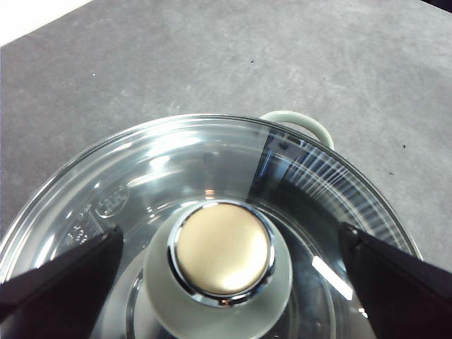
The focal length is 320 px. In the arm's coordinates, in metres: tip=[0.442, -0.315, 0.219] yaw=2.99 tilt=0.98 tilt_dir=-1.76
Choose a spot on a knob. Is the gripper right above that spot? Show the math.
Knob: pixel (222, 248)
Spot straight below the gripper: (230, 240)
Error right in the image ~ -0.004 m
Error up in the image ~ -0.004 m
Image right, in the arm's axes = (cos(yaw), sin(yaw)) = (cos(2.99), sin(2.99)) = (-0.989, 0.151)
Image up, in the arm's axes = (-sin(yaw), cos(yaw)) = (-0.151, -0.989)
Move = error right * image right + error up * image up = -0.004 * (-0.989, 0.151) + (-0.004) * (-0.151, -0.989) = (0.005, 0.003) m
Goal = tip + move = (0.442, -0.315) + (0.005, 0.003) = (0.447, -0.312) m
Distance to move = sqrt(0.005**2 + 0.003**2) = 0.006 m
Lined up (within 0.02 m)? 0.006 < 0.02, so yes
